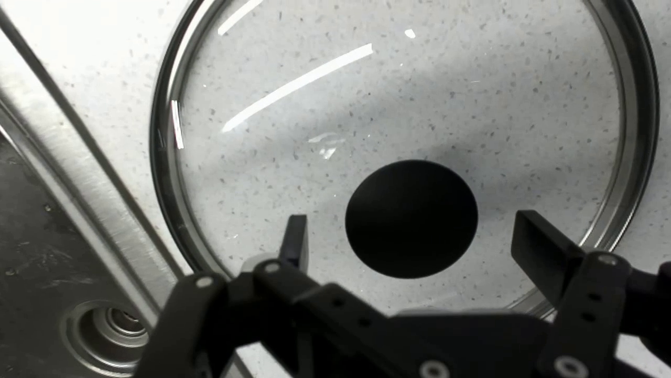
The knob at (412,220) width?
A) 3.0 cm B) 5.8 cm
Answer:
B)
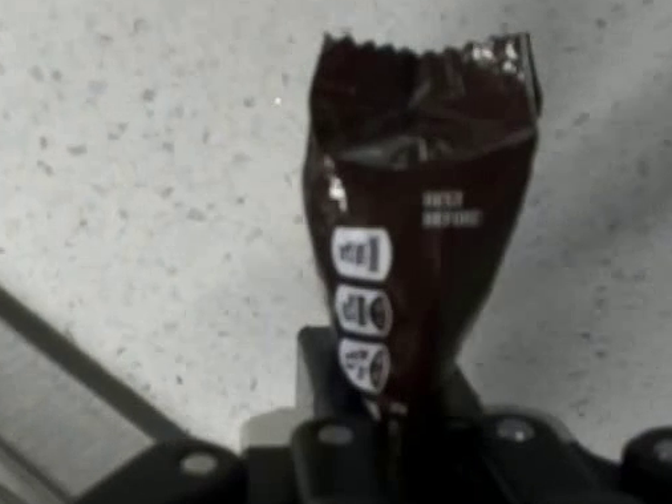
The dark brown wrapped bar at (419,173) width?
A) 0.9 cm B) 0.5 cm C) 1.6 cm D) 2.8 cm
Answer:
D)
